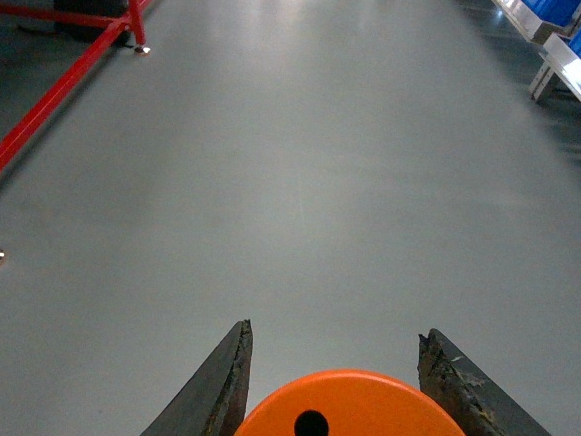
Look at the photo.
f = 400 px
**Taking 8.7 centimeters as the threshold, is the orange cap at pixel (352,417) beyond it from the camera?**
no

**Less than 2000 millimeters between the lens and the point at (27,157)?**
yes

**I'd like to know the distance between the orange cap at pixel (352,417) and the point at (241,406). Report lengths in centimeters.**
Approximately 1.8 centimeters.

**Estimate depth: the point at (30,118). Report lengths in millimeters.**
I'd say 1424 millimeters.

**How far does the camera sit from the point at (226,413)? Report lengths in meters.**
I'd estimate 0.061 meters.

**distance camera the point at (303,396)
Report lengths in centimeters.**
I'd estimate 6.7 centimeters.

